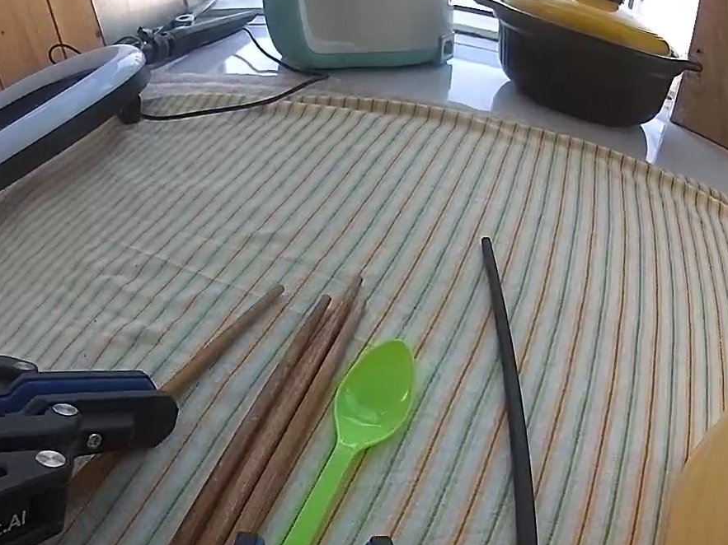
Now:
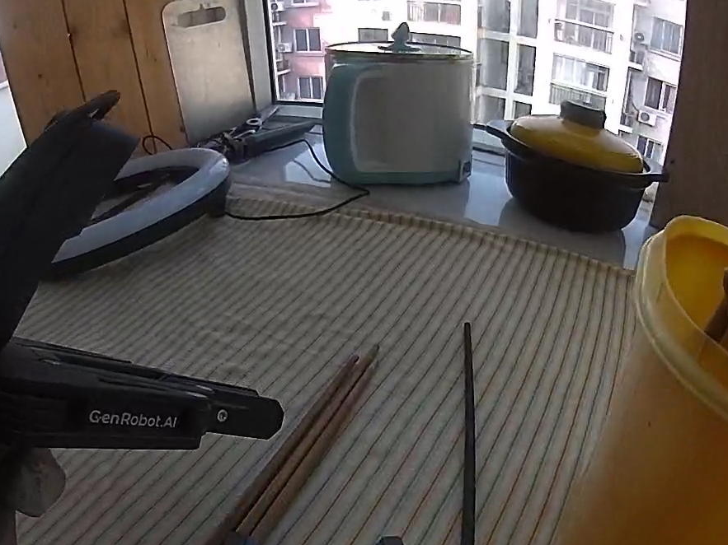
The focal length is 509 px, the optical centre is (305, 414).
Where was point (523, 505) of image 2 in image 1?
[604, 534]
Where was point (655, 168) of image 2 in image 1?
[681, 56]
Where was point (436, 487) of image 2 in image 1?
[476, 512]
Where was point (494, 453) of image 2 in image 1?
[554, 449]
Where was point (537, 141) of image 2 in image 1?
[543, 10]
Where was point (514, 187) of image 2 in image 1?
[511, 69]
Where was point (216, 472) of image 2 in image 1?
[121, 512]
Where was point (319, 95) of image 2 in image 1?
out of view
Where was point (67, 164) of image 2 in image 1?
moved
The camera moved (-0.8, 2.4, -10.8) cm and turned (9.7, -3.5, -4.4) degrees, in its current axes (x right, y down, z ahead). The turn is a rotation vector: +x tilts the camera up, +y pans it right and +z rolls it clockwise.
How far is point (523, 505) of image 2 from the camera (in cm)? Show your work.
Match in image 1: (604, 534)
Lens distortion: too large to triangulate
Estimated depth ≈ 23.2 cm
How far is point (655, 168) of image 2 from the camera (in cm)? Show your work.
Match in image 1: (681, 56)
Lens distortion: too large to triangulate
Estimated depth ≈ 39.1 cm
